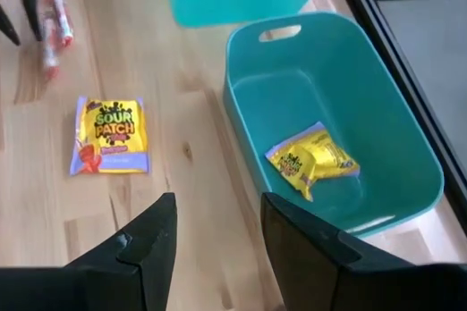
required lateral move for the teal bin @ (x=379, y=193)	Right.
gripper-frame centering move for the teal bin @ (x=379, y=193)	17 centimeters to the right, 8 centimeters down.
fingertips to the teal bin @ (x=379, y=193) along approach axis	16 centimeters.
